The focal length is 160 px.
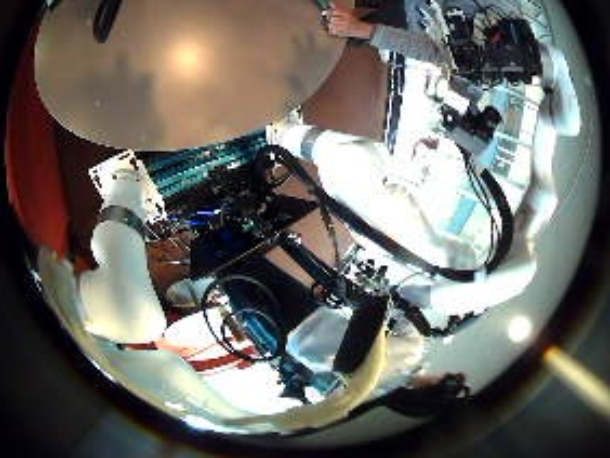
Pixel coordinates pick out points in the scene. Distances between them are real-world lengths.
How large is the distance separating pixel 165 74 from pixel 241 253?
366mm

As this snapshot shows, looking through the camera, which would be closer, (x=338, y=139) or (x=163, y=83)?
(x=163, y=83)

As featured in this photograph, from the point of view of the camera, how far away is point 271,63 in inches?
8.14

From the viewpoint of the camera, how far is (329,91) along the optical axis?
3.846ft

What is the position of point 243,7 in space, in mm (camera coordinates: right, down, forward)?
(-119, -360, 87)

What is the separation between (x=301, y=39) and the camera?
194mm

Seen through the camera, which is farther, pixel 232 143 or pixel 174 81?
pixel 232 143

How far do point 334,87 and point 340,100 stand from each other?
0.632ft

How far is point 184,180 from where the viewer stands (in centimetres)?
33.1

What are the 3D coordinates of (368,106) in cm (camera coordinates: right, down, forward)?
(95.9, -163.0, 177.1)

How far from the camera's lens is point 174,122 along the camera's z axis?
18.7 centimetres

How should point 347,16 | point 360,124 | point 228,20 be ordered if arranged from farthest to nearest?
point 360,124 → point 347,16 → point 228,20

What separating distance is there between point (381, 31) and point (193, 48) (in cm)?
46.9

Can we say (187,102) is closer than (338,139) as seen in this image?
Yes

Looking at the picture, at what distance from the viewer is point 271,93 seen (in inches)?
10.17

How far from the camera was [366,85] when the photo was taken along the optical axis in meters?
1.476

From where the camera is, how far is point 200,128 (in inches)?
8.83

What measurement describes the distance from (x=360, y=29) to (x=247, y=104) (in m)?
0.369

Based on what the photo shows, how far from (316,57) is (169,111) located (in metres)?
0.372

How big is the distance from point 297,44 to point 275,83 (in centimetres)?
11.6

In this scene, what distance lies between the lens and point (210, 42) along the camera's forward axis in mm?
118

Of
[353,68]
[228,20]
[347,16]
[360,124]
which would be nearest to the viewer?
[228,20]

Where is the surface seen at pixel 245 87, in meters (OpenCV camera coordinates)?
(-0.121, -0.255, 0.218)
